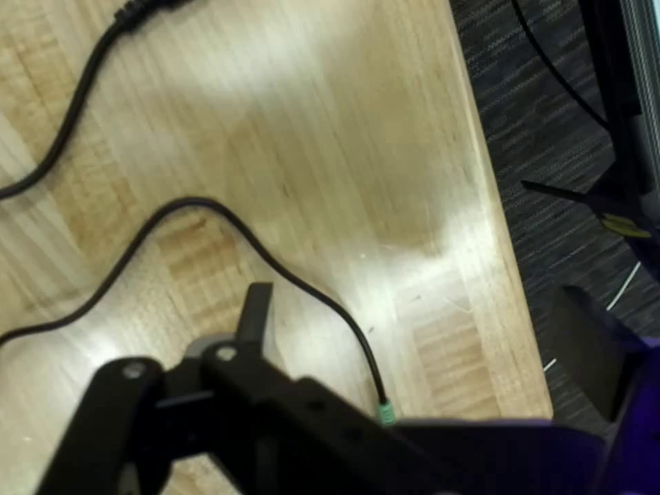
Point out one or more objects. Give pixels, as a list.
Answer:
- thin black audio cable (196,203)

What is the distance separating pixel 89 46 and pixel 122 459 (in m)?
0.143

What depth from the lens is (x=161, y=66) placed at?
174 mm

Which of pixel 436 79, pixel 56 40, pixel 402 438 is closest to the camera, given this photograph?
pixel 402 438

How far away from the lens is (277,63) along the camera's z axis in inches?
7.06

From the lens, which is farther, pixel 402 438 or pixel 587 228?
pixel 587 228

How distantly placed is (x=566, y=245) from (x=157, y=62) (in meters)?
1.318

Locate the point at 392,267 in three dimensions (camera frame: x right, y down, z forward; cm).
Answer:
(2.5, 0.8, 20.5)

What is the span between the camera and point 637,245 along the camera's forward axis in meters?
0.460

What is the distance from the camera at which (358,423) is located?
3.36 inches

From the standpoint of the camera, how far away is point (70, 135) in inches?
6.86

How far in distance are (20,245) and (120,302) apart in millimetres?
40

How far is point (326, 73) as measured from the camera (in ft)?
0.599

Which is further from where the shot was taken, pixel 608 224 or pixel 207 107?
pixel 608 224

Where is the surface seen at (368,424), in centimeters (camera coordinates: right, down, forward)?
(0.7, 3.0, 8.5)

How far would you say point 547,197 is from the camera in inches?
49.93

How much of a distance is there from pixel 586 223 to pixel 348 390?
1.267m

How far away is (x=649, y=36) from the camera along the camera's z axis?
29.7 centimetres
